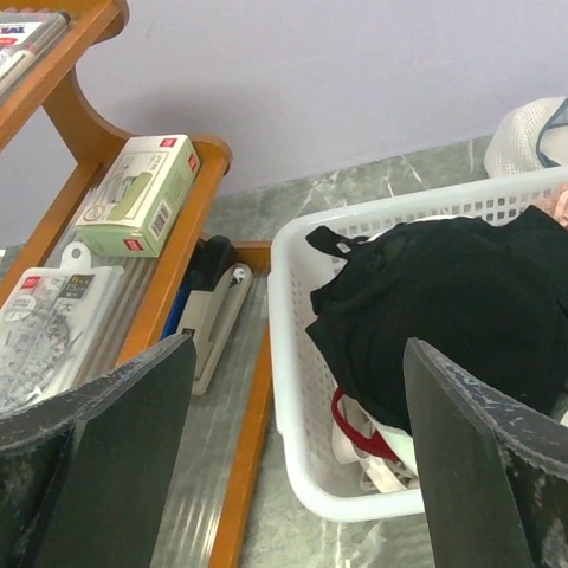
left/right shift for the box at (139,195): 13 cm to the left
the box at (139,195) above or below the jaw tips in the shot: above
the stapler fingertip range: 34 cm
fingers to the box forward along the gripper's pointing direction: 21 cm
